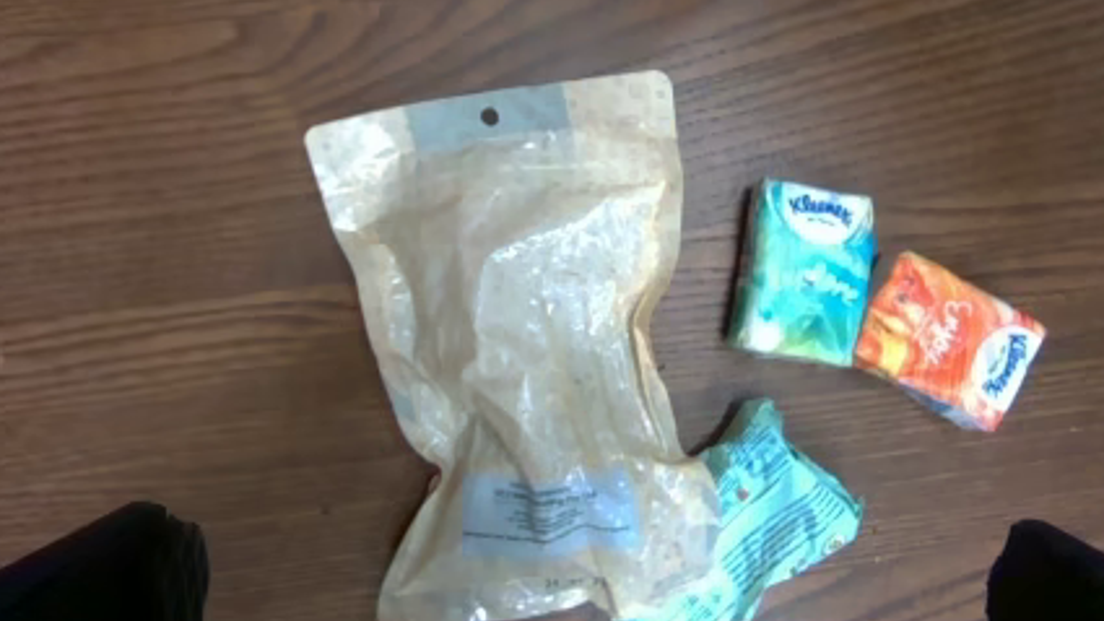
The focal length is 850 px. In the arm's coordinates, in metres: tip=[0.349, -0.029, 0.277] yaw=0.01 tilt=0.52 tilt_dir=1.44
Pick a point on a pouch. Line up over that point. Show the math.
Pouch: pixel (523, 359)
Going straight down, the gripper lands at: (538, 380)
Gap right in the picture ≈ -0.006 m
Gap up in the picture ≈ 0.008 m
Picture right, in the arm's axes = (cos(yaw), sin(yaw)) = (cos(0.01), sin(0.01)) = (1.000, 0.010)
Picture up, in the arm's axes = (-sin(yaw), cos(yaw)) = (-0.010, 1.000)
Move = gap right × picture right + gap up × picture up = -0.006 × (1.000, 0.010) + 0.008 × (-0.010, 1.000) = (-0.006, 0.008) m
Target = tip + move = (0.349, -0.029) + (-0.006, 0.008) = (0.343, -0.021) m
Distance to move = √((-0.006)² + 0.008²) = 0.010 m
Lined up before moving (within 0.02 m)? 0.010 < 0.02, so yes
